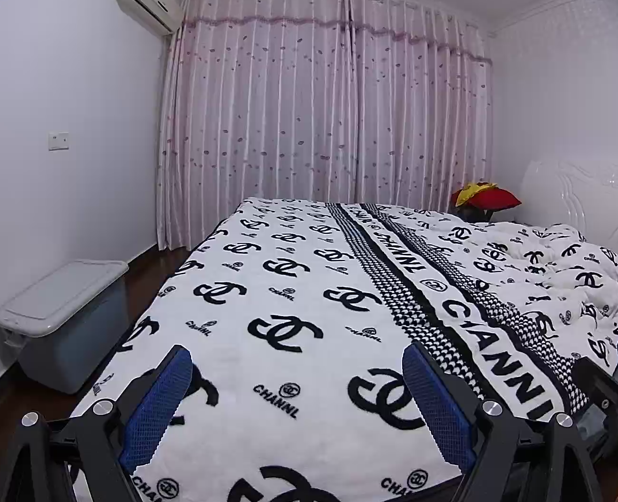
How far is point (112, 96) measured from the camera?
55.71 inches

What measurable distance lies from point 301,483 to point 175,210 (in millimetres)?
2563

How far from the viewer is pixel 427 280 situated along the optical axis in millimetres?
725

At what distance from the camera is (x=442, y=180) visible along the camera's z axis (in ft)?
8.08

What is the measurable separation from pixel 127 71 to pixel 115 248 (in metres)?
1.29

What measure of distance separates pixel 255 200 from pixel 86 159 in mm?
1087

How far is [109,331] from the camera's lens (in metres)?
1.05

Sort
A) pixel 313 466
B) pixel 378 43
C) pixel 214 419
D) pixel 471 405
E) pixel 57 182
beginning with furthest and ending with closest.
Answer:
pixel 378 43 → pixel 57 182 → pixel 214 419 → pixel 313 466 → pixel 471 405

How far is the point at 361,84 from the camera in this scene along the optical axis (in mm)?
2196

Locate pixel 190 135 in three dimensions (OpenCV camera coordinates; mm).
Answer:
(-1009, -1017, 2246)

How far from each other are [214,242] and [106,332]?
700 mm

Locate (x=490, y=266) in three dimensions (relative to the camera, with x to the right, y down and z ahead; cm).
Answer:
(61.7, 4.2, 85.7)

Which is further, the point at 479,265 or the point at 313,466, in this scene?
the point at 479,265

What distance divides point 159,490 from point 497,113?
3286mm

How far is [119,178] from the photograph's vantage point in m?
1.69

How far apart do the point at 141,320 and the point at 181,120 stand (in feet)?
7.47

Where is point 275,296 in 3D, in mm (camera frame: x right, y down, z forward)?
(-66, 90, 578)

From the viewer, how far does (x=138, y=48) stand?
1.53m

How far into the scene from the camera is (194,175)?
2.36 meters

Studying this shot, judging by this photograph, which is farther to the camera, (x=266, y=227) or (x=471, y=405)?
(x=266, y=227)

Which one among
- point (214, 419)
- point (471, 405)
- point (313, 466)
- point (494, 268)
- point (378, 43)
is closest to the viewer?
point (471, 405)

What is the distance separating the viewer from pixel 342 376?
0.36m

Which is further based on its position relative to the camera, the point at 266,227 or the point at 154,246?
the point at 154,246
